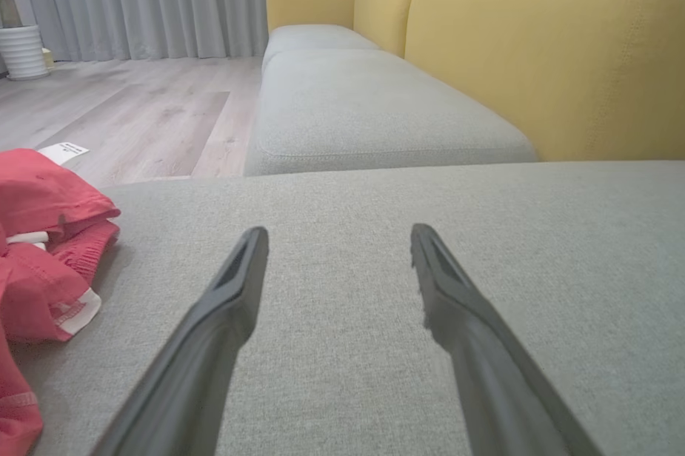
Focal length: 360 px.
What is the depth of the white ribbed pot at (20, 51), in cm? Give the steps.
Real size ≈ 27.3 cm
Edge pixels: (2, 56), (41, 47)
Size in pixels = √((41 − 2)² + (56 − 47)²) = 40 px
Distance from the camera = focal length × real size ÷ size in pixels = 360 × 27.3 ÷ 40 = 245.7 cm
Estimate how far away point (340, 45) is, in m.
1.70
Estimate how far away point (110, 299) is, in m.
0.27
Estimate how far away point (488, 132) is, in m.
0.70
